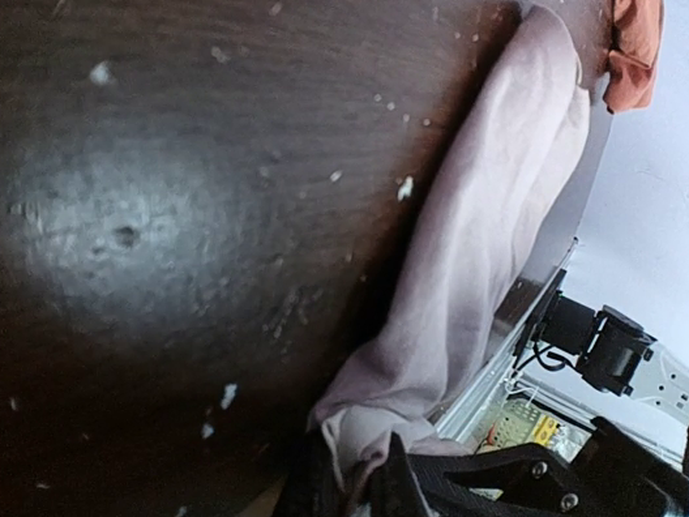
Q: Q: fingertip offset to the cloth at (520, 142) in gripper frame?
(A) 44mm left; 61mm up; 46mm forward (B) 44mm right; 61mm up; 46mm forward (C) 44mm right; 61mm down; 46mm forward (D) 44mm left; 61mm down; 46mm forward
A: B
